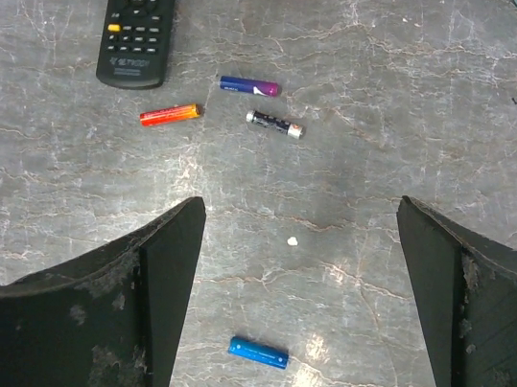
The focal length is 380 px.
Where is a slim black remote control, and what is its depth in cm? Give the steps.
Pixel: (135, 47)
Edge pixels: (105, 14), (172, 25)
Size in the image = sqrt((172 - 105)^2 + (25 - 14)^2) = 68 px
Physical size ≈ 4.8 cm
Depth = focal length * physical size / size in the image = 380 * 4.8 / 68 = 26.8 cm
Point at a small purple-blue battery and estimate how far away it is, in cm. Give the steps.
Pixel: (233, 83)
Edge pixels: (219, 82), (278, 90)
Size in the image = sqrt((278 - 219)^2 + (90 - 82)^2) = 60 px
Physical size ≈ 4.5 cm
Depth = focal length * physical size / size in the image = 380 * 4.5 / 60 = 28.5 cm
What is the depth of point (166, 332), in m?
0.109
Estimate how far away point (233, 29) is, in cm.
29.4
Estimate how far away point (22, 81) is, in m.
0.288
